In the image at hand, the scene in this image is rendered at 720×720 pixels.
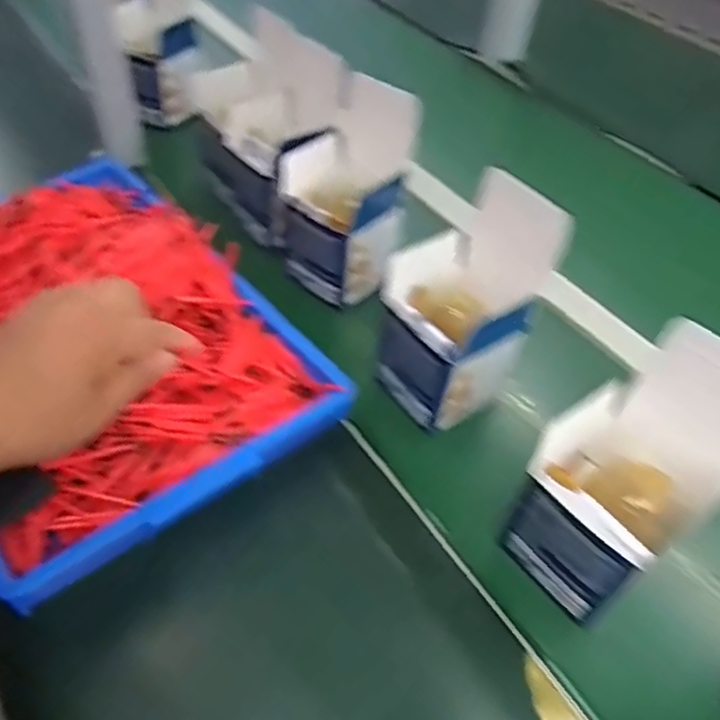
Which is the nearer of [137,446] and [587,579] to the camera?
[587,579]

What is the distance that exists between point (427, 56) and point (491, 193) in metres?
0.75

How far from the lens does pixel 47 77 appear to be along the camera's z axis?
3.401ft

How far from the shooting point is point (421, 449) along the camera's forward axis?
57.9 centimetres

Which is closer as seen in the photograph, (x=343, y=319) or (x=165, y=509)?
(x=165, y=509)

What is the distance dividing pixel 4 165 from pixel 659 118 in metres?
1.25

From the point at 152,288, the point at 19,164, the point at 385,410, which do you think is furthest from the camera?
the point at 19,164

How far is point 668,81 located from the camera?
4.353ft

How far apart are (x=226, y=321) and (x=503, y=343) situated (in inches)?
8.87

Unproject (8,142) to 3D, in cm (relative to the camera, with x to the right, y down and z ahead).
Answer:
(-60.8, -37.4, 106.4)

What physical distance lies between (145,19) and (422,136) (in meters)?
0.51

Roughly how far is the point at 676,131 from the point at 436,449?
1.08 metres

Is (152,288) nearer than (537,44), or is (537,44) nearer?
(152,288)

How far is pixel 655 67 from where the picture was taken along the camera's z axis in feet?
4.36

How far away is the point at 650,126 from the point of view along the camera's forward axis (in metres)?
1.36

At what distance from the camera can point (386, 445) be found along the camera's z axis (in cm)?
58.3

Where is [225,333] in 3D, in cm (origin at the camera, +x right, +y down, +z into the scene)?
(-11.5, -2.2, 53.5)

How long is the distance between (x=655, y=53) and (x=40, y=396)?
1.38 metres

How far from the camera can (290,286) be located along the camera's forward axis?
70.6 cm

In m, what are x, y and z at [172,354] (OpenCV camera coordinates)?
(-0.115, -0.003, 0.378)

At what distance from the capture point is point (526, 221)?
1.571 feet

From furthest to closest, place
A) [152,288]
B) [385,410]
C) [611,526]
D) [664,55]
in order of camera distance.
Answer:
1. [664,55]
2. [385,410]
3. [152,288]
4. [611,526]

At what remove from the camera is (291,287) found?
0.70 metres
